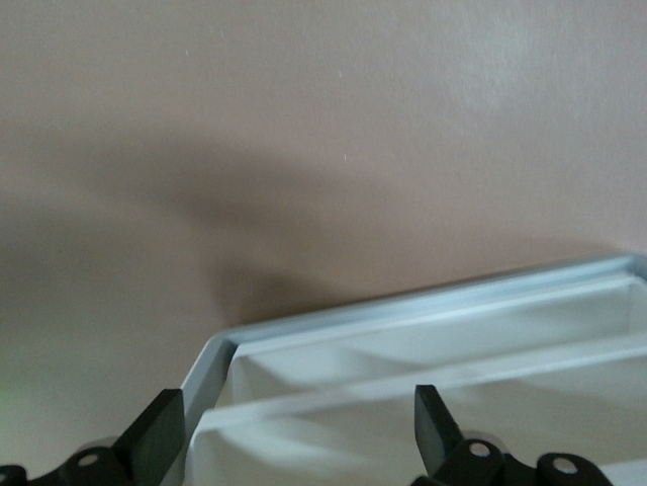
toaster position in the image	not in frame
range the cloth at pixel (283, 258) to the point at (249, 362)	not in the image
white drawer lips (x, y)	(425, 349)
